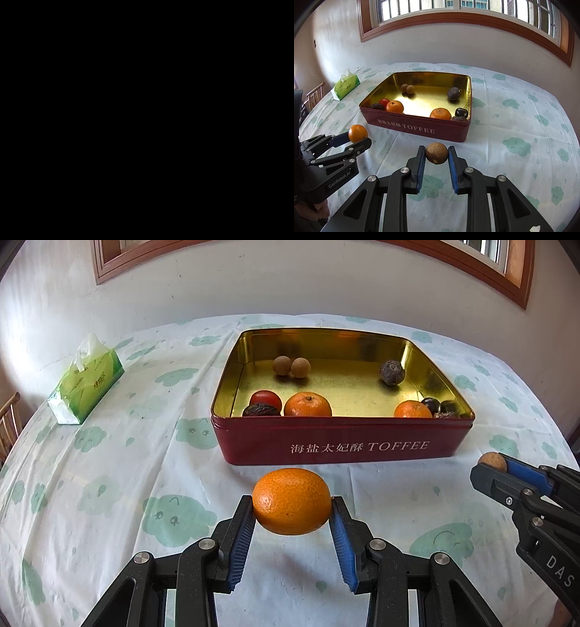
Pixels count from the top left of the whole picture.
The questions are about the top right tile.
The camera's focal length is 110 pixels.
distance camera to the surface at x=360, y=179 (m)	0.140
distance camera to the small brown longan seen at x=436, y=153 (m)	0.107
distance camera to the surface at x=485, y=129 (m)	0.208
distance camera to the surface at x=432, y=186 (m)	0.141
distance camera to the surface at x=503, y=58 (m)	0.435
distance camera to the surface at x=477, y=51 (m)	0.468
